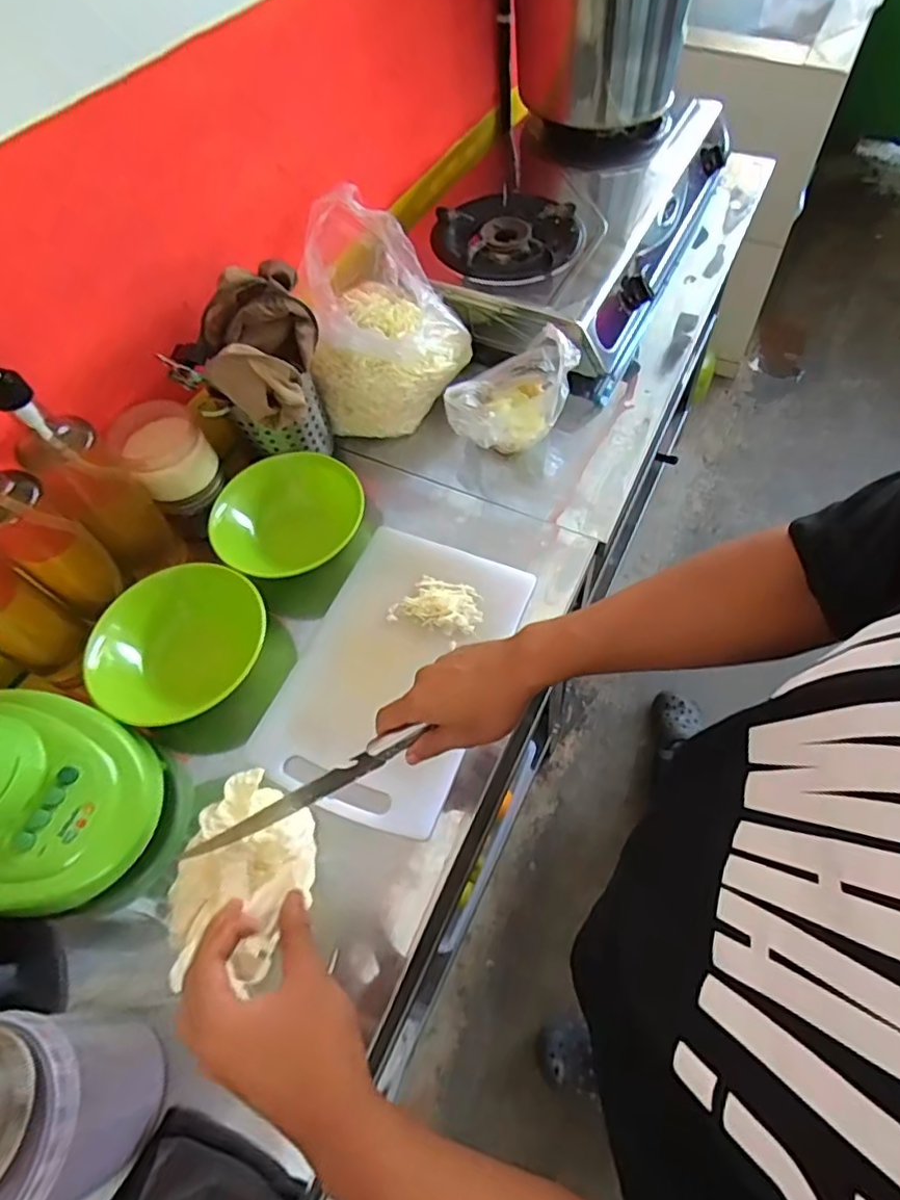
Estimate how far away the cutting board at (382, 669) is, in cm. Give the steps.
Opposite edges: (441, 544), (329, 812)
Real size ≈ 31.2 cm
Size in pixels = √((441 − 329)² + (812 − 544)²) = 290 px
Focal length ≈ 620 px
Depth = focal length × real size / size in pixels = 620 × 31.2 / 290 = 66.7 cm
